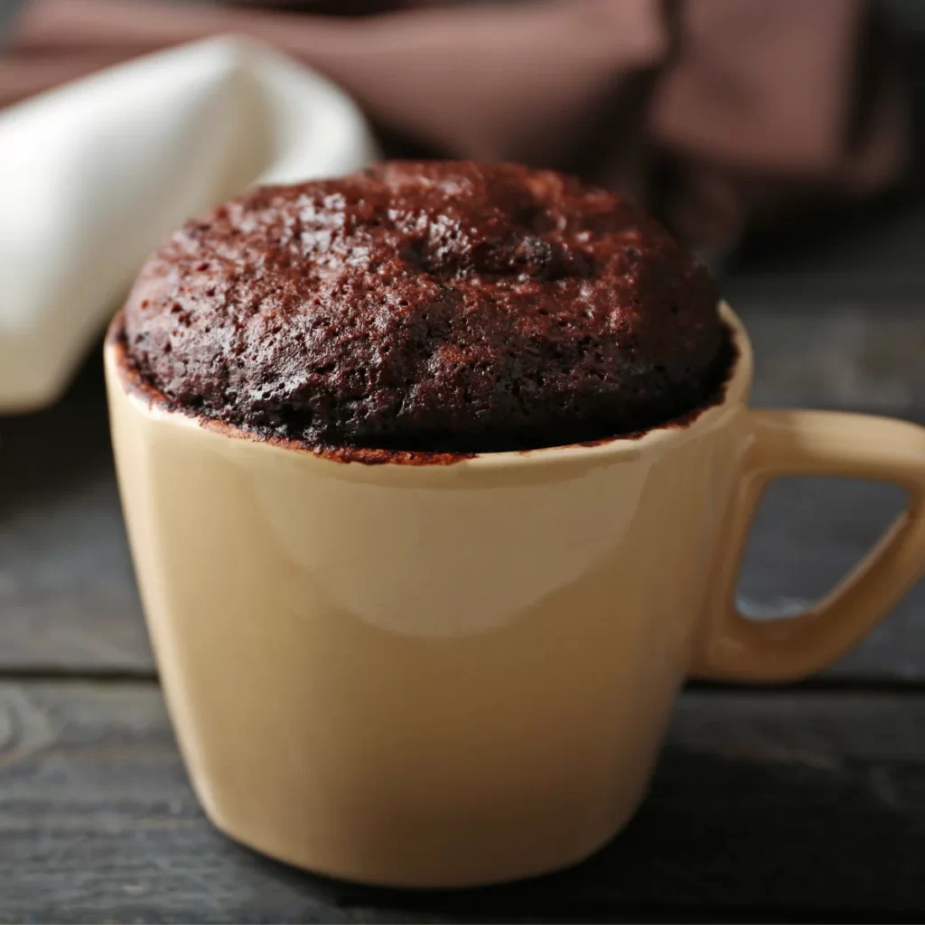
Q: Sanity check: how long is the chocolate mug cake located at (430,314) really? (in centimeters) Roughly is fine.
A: 8 cm
